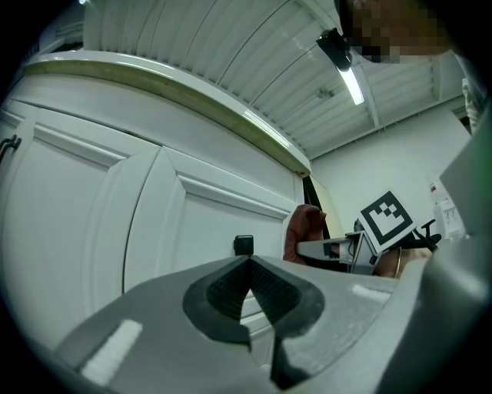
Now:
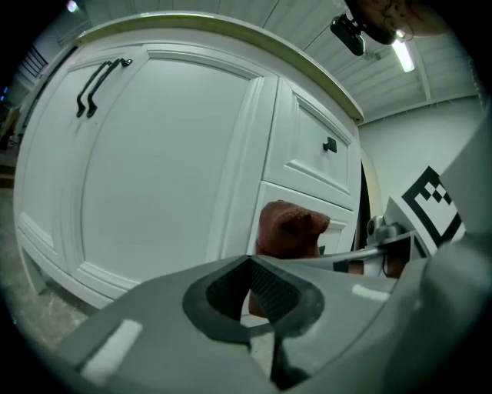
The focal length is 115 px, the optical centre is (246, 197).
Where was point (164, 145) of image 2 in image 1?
out of view
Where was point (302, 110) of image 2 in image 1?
[193, 199]
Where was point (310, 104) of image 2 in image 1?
[209, 184]
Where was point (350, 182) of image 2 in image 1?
hidden
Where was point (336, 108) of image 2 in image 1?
[269, 169]
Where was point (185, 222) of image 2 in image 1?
out of view
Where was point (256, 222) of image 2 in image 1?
out of view
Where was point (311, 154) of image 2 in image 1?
hidden
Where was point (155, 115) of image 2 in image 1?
out of view
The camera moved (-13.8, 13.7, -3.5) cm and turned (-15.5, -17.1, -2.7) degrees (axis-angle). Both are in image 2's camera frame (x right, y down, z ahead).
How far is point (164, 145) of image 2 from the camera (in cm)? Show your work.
Match in image 1: out of view, so can't triangulate
Depth ~ 11.6 cm
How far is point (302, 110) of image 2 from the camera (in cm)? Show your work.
Match in image 1: (193, 199)
Lens distortion: too large to triangulate
Depth ~ 18.9 cm
